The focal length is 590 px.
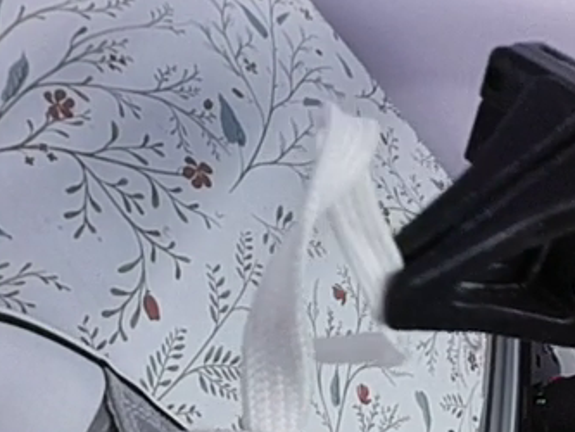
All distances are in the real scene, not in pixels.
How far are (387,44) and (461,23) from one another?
0.233 feet

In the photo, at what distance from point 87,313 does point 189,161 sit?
102 millimetres

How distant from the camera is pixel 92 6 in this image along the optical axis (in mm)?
276

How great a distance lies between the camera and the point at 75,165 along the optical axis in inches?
8.95

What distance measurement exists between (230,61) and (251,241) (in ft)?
0.40

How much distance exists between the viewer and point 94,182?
23.1 cm

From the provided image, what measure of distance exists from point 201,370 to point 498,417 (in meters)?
0.27

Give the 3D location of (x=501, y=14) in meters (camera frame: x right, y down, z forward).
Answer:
(0.187, -0.177, 0.475)

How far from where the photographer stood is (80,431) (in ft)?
0.45

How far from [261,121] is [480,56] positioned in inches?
10.40

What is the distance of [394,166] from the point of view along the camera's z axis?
450 millimetres

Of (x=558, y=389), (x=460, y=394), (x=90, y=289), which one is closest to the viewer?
(x=90, y=289)

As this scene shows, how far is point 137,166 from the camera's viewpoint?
253 millimetres

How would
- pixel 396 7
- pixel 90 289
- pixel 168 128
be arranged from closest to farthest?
pixel 90 289 → pixel 168 128 → pixel 396 7

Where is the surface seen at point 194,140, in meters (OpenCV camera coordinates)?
(-0.046, -0.037, 0.289)

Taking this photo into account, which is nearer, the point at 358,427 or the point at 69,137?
the point at 69,137

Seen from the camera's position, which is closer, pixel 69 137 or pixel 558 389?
pixel 69 137

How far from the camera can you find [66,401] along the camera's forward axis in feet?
0.46

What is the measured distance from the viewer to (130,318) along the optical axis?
216mm

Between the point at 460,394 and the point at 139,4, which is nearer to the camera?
the point at 139,4

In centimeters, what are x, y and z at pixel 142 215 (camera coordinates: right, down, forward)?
(-6.1, 0.0, 24.4)

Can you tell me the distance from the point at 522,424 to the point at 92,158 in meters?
0.36

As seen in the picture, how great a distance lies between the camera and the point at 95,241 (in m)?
0.22
